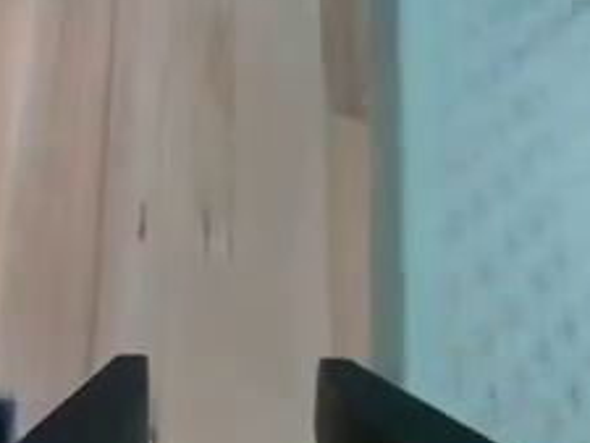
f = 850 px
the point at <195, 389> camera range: 299 millimetres.
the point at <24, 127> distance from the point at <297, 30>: 145 millimetres.
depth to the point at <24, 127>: 301 millimetres.
